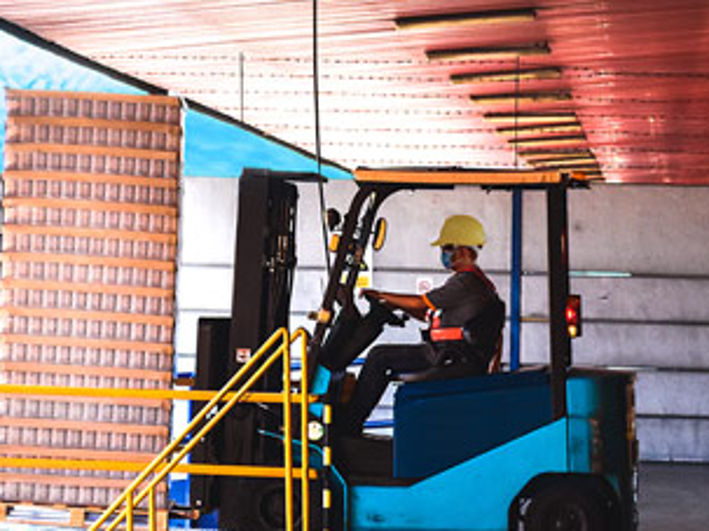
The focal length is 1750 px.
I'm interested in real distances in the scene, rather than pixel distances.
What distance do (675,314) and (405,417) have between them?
8.09 meters

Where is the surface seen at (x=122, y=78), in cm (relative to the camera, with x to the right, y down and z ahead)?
(-317, -256, 2390)

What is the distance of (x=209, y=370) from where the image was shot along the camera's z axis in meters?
10.9

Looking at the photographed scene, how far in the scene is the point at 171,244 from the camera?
11047 mm

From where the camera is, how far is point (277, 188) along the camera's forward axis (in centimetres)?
1076

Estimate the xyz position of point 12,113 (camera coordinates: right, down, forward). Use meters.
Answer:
(-2.17, -0.97, 11.14)

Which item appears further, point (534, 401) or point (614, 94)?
point (614, 94)

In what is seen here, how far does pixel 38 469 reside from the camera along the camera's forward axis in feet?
36.5

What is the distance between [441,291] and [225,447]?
1.65 metres

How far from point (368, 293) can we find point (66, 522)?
2.55m

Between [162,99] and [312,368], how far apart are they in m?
2.03

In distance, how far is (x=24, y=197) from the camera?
11.1 meters

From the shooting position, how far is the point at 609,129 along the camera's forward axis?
32562mm

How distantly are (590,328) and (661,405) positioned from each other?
106cm

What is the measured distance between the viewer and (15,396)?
11.1 m

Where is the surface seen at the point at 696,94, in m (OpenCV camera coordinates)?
(5.50, -2.75, 28.02)

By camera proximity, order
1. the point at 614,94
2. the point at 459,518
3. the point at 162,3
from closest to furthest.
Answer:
1. the point at 459,518
2. the point at 162,3
3. the point at 614,94

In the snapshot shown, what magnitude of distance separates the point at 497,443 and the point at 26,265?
319cm

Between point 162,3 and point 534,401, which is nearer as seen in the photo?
point 534,401

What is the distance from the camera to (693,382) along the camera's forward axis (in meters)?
17.7

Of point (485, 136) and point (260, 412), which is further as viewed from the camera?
point (485, 136)

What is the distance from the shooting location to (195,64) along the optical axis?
2329cm

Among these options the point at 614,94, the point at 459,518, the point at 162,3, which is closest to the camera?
the point at 459,518
